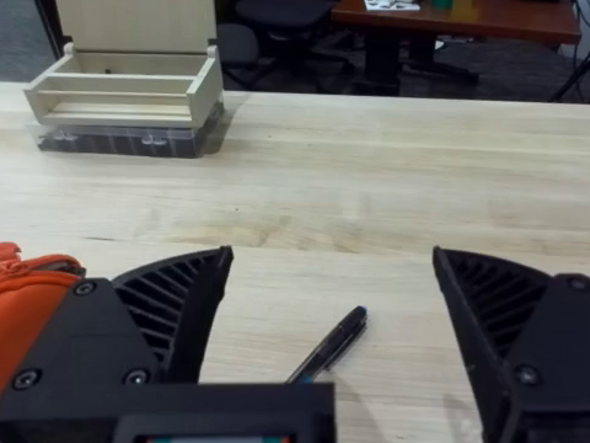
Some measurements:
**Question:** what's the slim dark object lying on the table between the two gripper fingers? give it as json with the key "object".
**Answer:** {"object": "pen"}

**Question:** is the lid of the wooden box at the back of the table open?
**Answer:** yes, the wooden box's lid is standing open.

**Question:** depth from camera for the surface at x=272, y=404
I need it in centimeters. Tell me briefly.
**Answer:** That's 9.7 centimeters.

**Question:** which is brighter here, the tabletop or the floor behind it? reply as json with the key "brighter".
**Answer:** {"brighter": "tabletop"}

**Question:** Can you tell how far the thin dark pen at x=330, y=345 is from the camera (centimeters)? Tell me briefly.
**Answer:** 31.9 centimeters.

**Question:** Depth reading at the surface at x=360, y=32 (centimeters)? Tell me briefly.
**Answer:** Maybe 134.5 centimeters.

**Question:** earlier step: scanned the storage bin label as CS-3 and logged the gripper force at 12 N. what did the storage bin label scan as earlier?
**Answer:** the storage bin label scanned as CS-3.

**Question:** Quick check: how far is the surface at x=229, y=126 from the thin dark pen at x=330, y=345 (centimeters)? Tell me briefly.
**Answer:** I get 35.1 centimeters.

